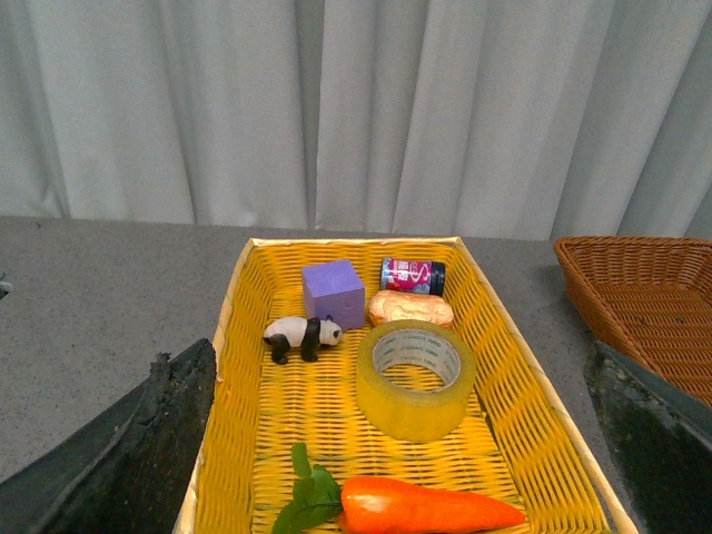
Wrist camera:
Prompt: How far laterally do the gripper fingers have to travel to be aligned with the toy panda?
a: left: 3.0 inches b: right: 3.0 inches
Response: a

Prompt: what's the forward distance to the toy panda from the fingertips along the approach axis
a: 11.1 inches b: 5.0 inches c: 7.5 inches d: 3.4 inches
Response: a

